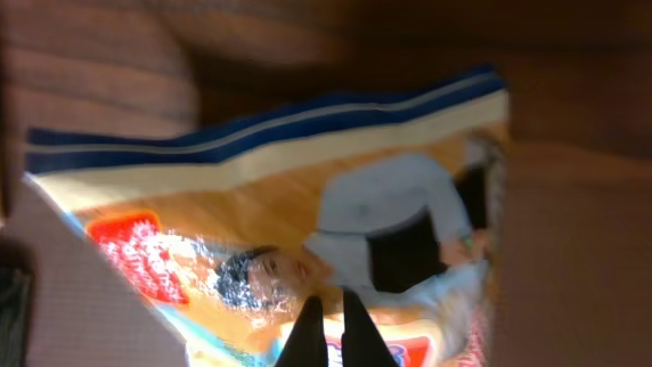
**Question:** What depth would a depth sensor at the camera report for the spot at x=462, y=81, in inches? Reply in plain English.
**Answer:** Close to 5.0 inches.

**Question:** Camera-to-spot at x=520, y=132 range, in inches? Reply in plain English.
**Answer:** The depth is 5.2 inches.

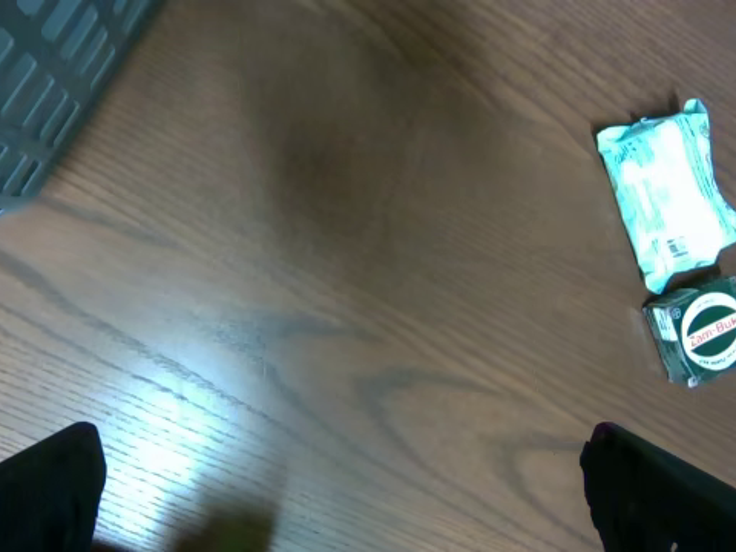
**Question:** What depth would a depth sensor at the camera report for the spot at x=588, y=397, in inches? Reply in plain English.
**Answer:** Close to 14.9 inches.

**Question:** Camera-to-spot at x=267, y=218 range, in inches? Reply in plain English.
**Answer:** The depth is 12.9 inches.

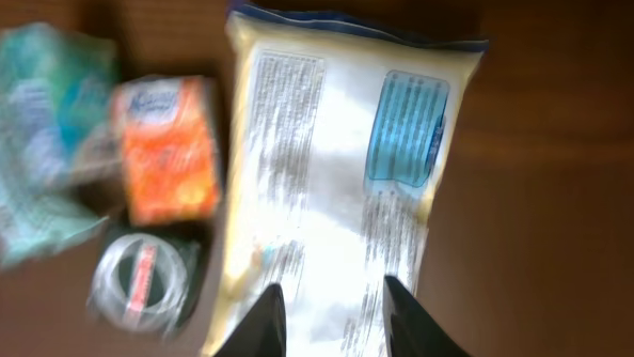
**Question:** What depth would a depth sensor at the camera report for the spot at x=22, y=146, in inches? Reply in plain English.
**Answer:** Close to 7.0 inches.

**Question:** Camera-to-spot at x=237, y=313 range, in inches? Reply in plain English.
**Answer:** The depth is 8.0 inches.

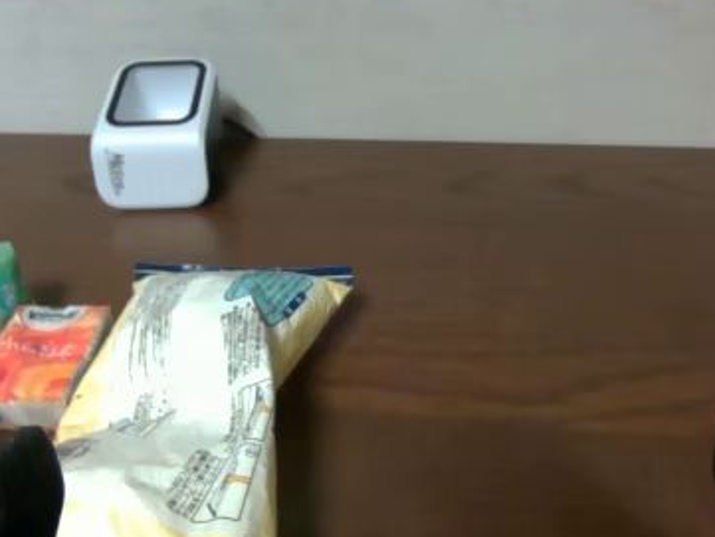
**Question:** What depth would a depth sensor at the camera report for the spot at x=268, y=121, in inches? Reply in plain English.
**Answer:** Close to 24.4 inches.

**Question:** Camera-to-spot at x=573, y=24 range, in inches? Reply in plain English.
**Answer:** The depth is 21.0 inches.

